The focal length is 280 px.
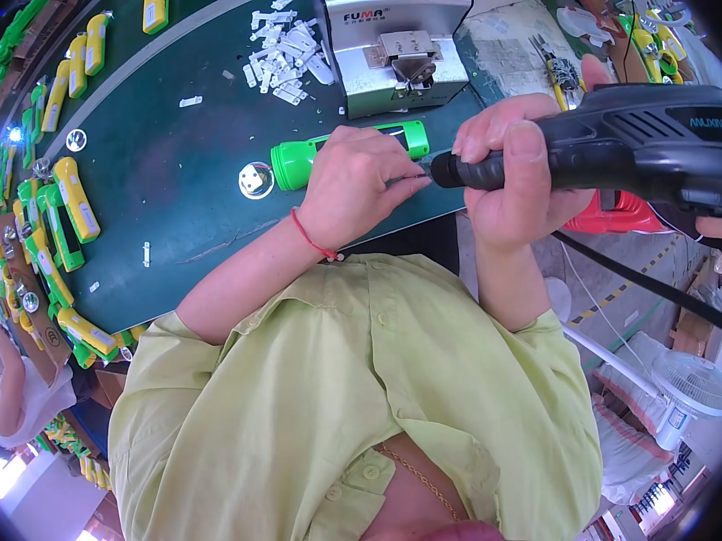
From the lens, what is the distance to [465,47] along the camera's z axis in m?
0.258

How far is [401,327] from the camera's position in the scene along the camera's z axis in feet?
0.706

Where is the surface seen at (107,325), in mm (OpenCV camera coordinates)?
(-469, 108, 344)

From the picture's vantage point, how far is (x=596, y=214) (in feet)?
2.520

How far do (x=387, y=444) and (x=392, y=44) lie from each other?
1.015 feet

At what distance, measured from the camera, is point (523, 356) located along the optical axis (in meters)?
0.211

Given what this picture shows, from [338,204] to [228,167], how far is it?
0.187 m

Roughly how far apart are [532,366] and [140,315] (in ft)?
1.706

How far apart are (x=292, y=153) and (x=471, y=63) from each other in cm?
26.4

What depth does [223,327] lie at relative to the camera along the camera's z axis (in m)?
0.222

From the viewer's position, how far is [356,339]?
20.0 cm

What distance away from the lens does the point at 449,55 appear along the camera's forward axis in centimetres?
19.5

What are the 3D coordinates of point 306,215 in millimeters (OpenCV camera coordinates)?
(-42, -43, 211)

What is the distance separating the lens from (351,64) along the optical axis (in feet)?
0.648

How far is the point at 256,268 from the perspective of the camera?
21.5 centimetres

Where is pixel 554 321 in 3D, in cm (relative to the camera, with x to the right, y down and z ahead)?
(21.0, 5.6, 24.3)

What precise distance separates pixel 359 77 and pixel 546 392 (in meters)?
0.317
